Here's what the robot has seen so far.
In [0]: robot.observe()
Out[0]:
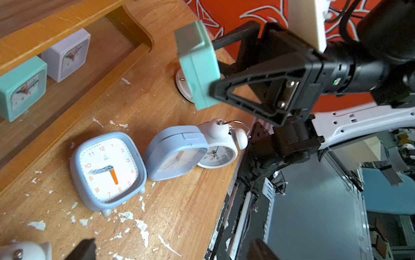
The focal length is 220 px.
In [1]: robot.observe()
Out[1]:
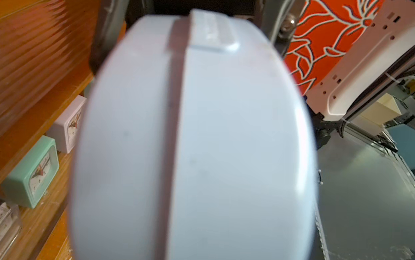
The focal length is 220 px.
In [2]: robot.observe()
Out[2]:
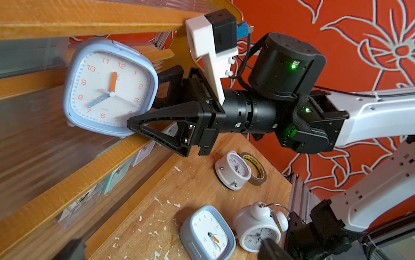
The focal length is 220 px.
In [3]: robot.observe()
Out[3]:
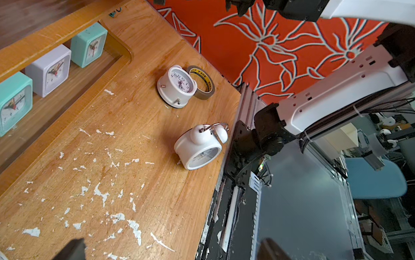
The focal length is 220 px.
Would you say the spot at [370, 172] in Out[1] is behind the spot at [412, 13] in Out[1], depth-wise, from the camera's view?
yes
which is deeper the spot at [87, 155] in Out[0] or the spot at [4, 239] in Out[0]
the spot at [87, 155] in Out[0]
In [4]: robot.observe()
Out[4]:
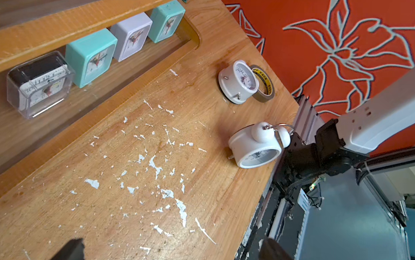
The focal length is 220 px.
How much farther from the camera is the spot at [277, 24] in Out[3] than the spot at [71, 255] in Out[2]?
0.645 m
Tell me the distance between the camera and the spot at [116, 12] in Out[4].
0.185 m
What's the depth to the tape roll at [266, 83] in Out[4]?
0.657 m
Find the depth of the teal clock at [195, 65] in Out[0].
0.203 m
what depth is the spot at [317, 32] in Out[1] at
0.717 m
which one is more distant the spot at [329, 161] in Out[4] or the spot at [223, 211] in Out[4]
the spot at [329, 161] in Out[4]
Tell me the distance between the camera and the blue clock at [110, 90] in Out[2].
0.223 m
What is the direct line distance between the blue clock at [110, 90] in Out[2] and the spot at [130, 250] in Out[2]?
0.246 m
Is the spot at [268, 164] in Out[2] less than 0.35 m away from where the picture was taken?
no
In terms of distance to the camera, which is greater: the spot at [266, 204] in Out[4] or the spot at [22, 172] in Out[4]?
the spot at [266, 204] in Out[4]
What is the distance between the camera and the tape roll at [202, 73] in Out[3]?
0.656 m
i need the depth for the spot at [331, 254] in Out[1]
0.460 m
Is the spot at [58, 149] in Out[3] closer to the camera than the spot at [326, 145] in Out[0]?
yes
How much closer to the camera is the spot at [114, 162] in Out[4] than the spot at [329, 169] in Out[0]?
0.573 m
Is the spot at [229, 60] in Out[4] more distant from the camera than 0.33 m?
yes
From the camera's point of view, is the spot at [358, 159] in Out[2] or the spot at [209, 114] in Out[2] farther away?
the spot at [358, 159] in Out[2]
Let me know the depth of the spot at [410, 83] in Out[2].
0.705 m
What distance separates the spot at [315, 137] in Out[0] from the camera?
0.489 m
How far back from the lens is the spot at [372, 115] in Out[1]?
0.909 m
